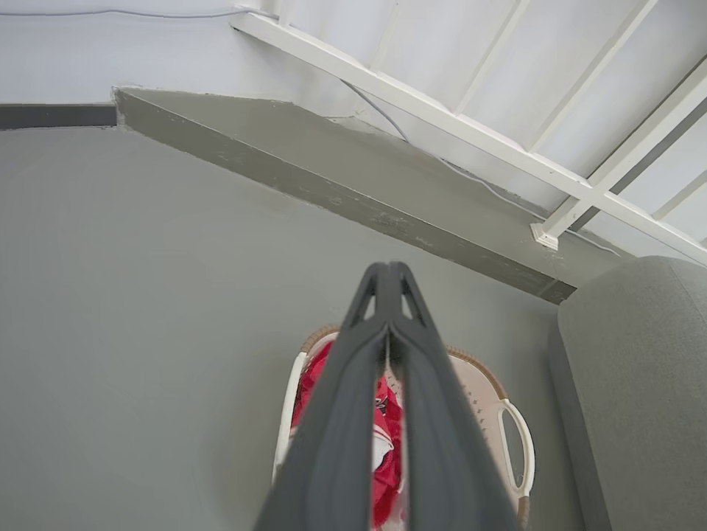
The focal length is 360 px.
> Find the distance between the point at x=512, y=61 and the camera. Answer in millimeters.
761 mm
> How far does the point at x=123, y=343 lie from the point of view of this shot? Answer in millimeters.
488 mm
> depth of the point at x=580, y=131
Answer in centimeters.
90.1 cm
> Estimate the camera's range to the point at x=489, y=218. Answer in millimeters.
901 mm
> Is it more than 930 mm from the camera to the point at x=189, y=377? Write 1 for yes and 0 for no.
0
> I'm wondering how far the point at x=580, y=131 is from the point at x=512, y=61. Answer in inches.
11.9 in
